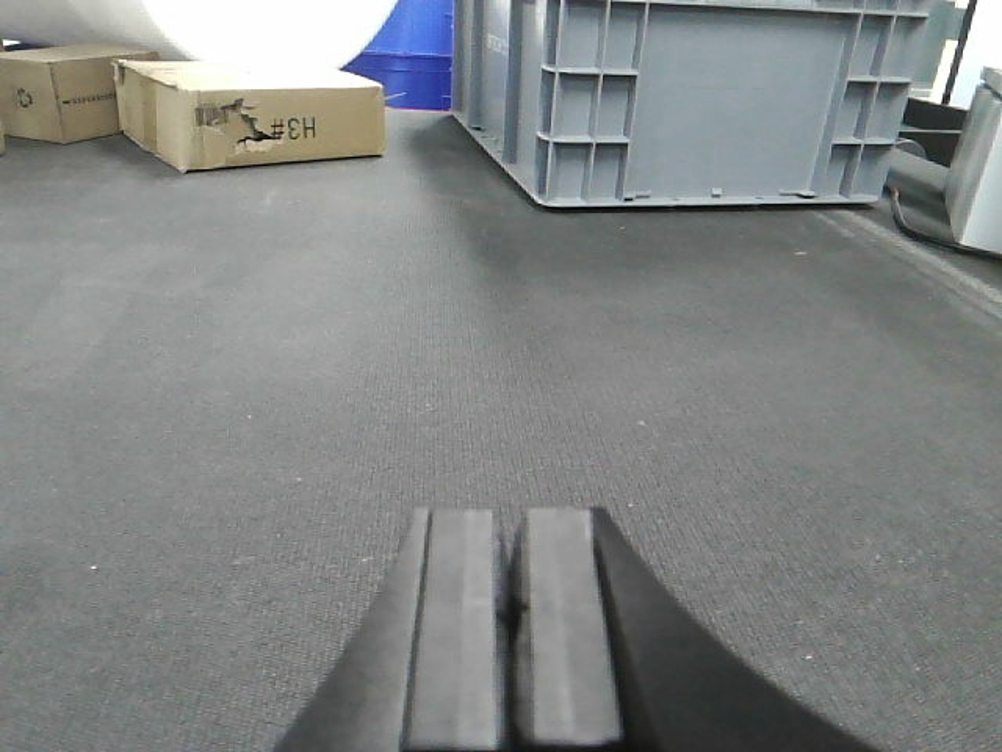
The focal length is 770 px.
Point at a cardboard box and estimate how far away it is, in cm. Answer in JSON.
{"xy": [204, 116], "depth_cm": 85.7}
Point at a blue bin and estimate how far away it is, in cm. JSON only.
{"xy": [409, 55], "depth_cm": 151.8}
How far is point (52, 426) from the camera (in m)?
0.410
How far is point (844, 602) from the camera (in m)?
0.314
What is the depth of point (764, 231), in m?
0.790
